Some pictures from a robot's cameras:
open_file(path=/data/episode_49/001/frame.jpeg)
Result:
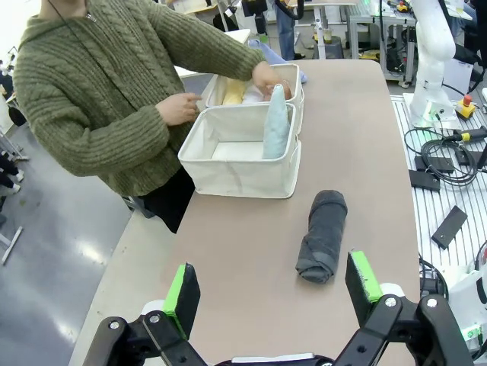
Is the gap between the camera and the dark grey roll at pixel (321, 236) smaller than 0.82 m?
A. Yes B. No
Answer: A. Yes
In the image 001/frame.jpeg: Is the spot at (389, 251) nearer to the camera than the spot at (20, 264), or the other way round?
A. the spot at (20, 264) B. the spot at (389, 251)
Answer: B. the spot at (389, 251)
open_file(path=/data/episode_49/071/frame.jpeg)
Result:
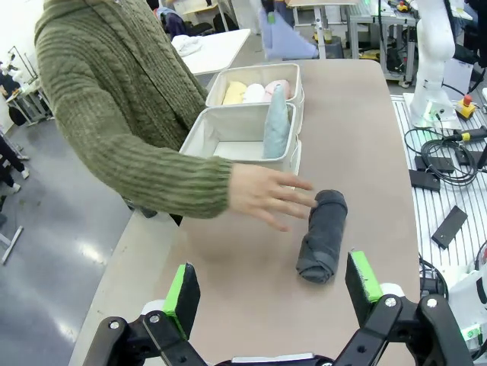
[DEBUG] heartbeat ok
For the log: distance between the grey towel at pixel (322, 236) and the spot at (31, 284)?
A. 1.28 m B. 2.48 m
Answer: B. 2.48 m
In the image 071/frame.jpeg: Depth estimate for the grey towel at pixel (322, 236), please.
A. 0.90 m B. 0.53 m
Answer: B. 0.53 m
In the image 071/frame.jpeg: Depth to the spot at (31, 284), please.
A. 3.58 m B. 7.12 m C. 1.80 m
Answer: C. 1.80 m
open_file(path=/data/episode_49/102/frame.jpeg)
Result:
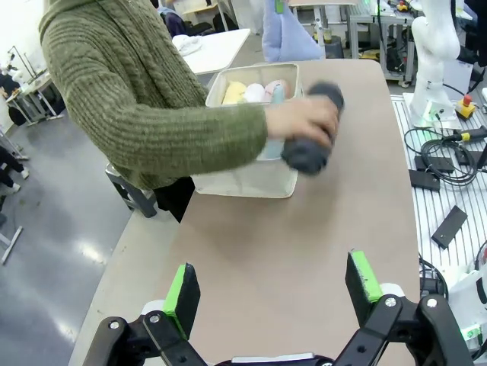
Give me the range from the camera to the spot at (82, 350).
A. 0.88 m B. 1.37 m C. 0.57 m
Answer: B. 1.37 m
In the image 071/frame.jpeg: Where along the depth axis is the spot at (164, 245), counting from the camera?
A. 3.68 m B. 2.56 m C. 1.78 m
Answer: C. 1.78 m
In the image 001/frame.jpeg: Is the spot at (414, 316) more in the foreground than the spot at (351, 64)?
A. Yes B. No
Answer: A. Yes
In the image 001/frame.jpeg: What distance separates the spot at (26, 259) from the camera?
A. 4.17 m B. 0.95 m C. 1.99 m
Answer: C. 1.99 m
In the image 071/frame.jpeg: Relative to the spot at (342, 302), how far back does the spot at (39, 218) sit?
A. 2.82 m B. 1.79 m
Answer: B. 1.79 m
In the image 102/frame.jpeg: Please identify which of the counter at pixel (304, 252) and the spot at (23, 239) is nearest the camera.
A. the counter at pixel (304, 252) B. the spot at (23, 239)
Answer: A. the counter at pixel (304, 252)
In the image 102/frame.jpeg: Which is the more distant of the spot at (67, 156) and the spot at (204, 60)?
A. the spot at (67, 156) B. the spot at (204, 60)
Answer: A. the spot at (67, 156)
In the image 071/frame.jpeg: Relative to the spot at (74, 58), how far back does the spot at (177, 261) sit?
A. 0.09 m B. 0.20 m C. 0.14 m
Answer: B. 0.20 m
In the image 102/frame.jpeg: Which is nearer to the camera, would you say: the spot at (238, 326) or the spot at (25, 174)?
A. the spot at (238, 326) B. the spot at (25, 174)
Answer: A. the spot at (238, 326)
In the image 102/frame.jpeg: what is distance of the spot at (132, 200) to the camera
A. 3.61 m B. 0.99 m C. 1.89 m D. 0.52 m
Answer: C. 1.89 m
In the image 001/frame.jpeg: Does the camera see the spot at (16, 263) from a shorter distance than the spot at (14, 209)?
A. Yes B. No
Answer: A. Yes
